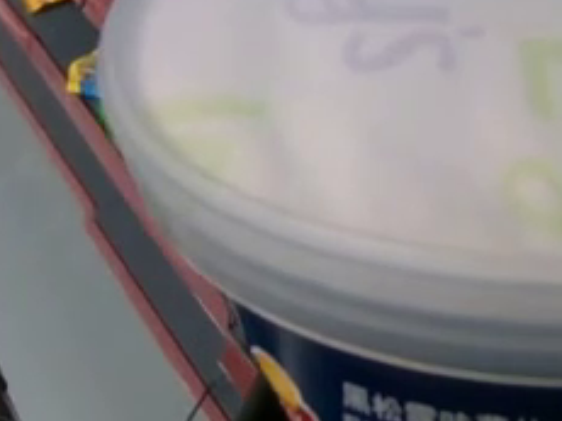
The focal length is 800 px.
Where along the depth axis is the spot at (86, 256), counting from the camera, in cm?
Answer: 188.0 centimeters.
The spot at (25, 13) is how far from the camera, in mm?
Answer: 1526 millimeters.
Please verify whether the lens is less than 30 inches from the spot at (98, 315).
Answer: No.
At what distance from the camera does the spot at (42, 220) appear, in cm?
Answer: 201.1 centimeters.
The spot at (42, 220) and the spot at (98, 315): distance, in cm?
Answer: 36.5 centimeters.
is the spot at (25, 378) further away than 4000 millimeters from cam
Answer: No.
